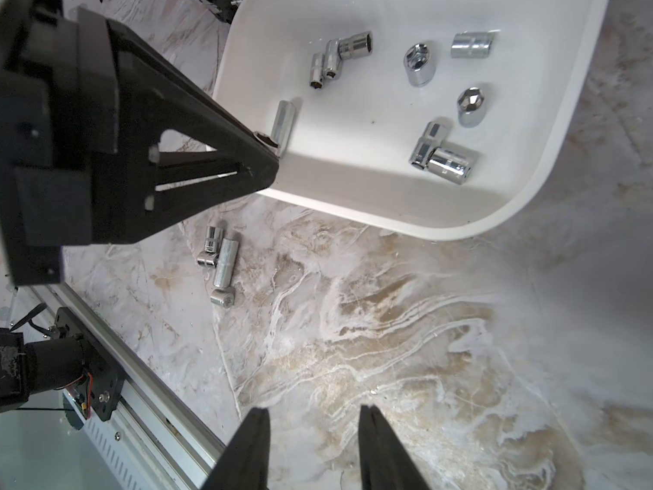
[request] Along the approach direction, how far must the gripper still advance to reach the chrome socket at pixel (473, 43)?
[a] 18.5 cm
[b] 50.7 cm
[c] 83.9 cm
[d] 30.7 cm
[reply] [a]
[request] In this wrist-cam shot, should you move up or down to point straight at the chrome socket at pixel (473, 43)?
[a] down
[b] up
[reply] [b]
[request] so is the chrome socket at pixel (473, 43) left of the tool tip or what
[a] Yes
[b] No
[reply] [b]
